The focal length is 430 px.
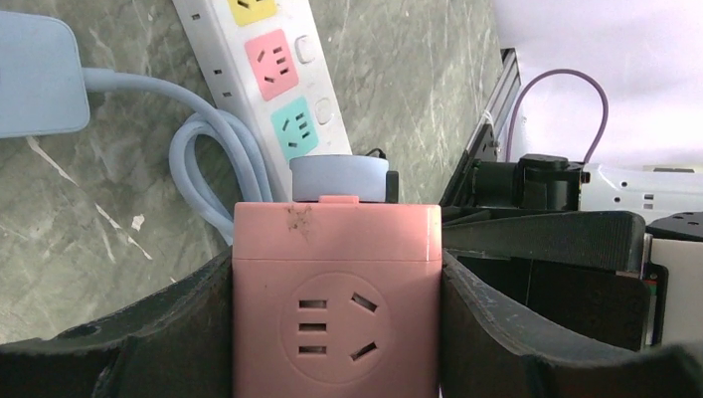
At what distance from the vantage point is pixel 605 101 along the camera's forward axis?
0.722m

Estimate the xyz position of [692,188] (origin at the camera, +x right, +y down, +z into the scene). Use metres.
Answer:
(0.349, -0.011, 0.427)

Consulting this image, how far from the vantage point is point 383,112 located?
1.342ft

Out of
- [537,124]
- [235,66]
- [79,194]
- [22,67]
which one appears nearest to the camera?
[22,67]

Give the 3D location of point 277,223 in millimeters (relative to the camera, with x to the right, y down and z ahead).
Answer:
(-19, 6, 114)

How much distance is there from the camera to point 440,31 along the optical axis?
0.500 metres

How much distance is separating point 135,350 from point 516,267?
0.564 feet

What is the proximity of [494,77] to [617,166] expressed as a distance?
33.6 centimetres

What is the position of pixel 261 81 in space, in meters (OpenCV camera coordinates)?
(-0.051, -0.067, 0.246)

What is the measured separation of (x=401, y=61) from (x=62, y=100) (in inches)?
12.66

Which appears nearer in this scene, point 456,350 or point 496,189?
point 456,350

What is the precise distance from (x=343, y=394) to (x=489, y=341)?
0.052 meters

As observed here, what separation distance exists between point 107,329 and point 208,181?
18.7 centimetres

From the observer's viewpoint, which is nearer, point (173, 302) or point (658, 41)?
point (173, 302)

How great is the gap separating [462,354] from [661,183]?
46.2cm

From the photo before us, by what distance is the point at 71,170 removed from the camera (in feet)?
0.648

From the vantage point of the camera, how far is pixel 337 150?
0.307 metres

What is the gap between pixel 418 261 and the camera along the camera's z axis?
4.54 inches

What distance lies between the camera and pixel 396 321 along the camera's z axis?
0.377ft

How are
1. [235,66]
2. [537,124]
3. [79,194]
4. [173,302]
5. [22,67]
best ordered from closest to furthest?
[173,302] → [22,67] → [79,194] → [235,66] → [537,124]

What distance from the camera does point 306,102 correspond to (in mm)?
278

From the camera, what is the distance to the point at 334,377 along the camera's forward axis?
115 mm

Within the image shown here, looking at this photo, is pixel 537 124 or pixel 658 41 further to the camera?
pixel 537 124
